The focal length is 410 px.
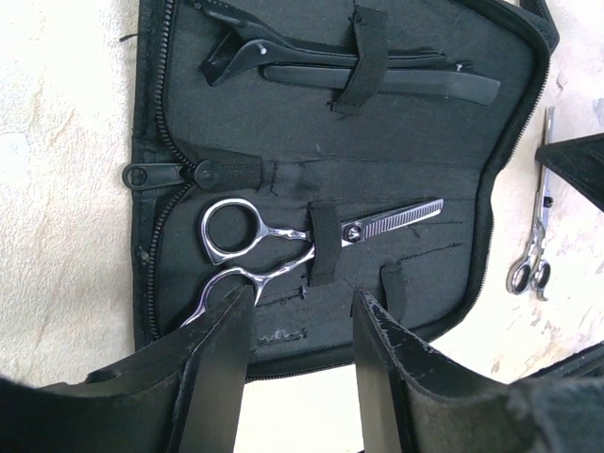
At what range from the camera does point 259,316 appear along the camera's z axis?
0.188 meters

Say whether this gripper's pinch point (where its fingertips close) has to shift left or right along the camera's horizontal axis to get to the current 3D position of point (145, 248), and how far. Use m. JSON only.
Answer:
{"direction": "left", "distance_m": 0.059}

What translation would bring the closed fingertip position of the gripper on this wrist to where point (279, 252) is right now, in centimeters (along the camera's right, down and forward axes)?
(-1.0, -1.4, 3.9)

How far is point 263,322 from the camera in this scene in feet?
0.622

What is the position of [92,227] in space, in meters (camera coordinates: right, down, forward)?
(-0.076, 0.001, 0.152)

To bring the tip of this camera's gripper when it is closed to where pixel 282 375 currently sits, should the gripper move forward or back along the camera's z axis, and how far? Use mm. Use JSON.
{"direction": "forward", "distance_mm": 42}

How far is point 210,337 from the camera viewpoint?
94 millimetres

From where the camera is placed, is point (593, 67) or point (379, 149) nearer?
point (379, 149)

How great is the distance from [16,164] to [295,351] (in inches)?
5.46

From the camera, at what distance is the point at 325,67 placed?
0.159 metres

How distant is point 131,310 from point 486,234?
212 millimetres

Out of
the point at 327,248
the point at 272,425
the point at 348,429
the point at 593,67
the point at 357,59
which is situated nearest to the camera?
the point at 357,59

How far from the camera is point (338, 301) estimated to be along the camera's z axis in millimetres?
213

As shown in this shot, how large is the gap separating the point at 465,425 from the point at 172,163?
5.40 inches

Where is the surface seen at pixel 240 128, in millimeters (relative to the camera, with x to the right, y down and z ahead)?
(-24, -39, 162)

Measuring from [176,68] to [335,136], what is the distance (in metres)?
0.075

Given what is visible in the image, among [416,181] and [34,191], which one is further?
[416,181]

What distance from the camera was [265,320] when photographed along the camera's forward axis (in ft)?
0.624

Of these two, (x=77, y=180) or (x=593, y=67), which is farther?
(x=593, y=67)

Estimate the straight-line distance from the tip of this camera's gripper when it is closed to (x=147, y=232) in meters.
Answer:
0.063

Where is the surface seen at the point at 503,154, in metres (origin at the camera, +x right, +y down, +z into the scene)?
(0.125, -0.045, 0.245)

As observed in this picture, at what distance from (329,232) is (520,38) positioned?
0.143 meters

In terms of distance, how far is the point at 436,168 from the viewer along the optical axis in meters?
0.231

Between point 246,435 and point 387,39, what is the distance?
0.663 ft

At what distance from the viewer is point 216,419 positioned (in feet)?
0.307

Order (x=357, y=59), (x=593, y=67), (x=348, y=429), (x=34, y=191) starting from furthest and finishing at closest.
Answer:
(x=593, y=67) → (x=348, y=429) → (x=357, y=59) → (x=34, y=191)

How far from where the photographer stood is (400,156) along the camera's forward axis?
0.212m
